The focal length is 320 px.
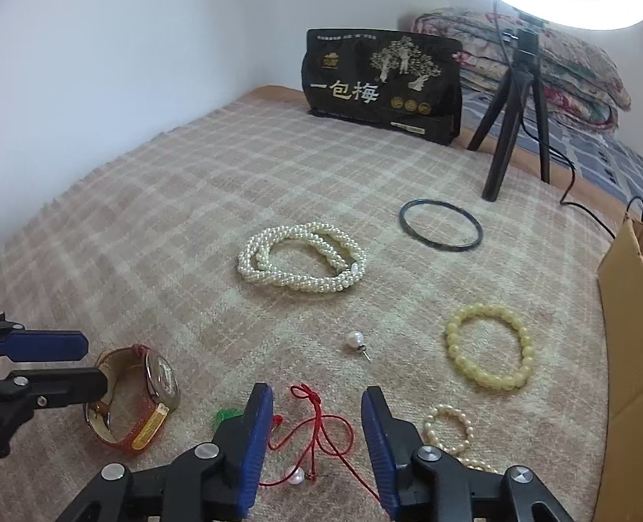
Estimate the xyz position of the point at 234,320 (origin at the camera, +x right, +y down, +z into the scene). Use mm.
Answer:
(-51, 34, 179)

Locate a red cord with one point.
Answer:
[323,428]

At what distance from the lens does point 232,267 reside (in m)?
0.212

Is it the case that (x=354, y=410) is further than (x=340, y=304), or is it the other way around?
(x=340, y=304)

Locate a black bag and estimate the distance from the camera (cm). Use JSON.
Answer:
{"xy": [382, 86], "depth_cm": 38.2}

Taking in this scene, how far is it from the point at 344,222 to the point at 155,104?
42.1cm

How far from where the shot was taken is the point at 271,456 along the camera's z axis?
0.396 feet

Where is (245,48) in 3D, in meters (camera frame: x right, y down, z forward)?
(-0.143, -0.428, 0.510)

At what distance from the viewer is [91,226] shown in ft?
0.895

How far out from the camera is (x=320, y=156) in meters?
0.339

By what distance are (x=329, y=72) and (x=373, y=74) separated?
70 millimetres

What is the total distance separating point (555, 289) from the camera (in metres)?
0.190

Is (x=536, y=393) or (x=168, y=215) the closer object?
(x=536, y=393)

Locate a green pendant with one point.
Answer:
(226,416)

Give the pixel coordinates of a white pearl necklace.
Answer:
(303,258)

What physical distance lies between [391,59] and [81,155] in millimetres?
465

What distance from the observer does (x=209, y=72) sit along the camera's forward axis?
483 millimetres

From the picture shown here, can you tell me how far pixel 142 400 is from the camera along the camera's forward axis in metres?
0.140

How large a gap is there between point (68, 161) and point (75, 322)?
329 millimetres

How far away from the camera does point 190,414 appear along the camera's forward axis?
13.5 cm

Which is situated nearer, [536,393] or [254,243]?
[536,393]
